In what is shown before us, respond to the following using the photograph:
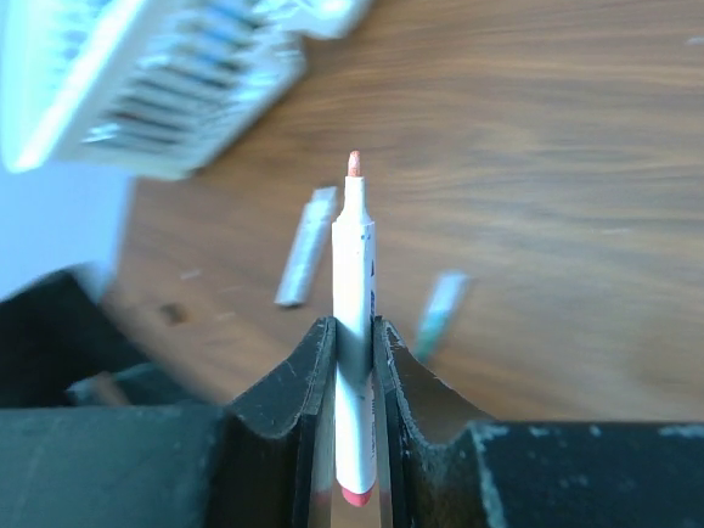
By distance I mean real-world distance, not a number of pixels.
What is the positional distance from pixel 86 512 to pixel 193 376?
0.502m

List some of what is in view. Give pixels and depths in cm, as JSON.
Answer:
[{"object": "white pen", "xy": [353, 277], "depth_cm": 13.8}]

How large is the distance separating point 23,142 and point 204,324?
0.823ft

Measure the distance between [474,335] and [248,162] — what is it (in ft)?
0.976

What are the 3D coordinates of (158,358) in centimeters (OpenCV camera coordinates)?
(-8.8, 4.3, 21.8)

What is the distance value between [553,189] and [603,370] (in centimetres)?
10.1

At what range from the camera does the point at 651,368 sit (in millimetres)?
223

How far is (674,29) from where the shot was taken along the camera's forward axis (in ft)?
0.771

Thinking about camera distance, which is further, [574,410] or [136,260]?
[136,260]

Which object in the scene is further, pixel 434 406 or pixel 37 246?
pixel 37 246

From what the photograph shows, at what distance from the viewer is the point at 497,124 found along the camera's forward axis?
0.969 ft

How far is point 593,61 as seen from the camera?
26.0 cm

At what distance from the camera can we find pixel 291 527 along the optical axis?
0.199ft

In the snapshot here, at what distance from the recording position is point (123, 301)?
0.648m

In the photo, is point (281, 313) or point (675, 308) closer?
point (675, 308)

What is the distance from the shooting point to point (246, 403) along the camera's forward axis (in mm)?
83

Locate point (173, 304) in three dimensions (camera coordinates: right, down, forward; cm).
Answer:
(-20.4, 4.7, 54.8)

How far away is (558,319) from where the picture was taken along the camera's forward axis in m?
0.255
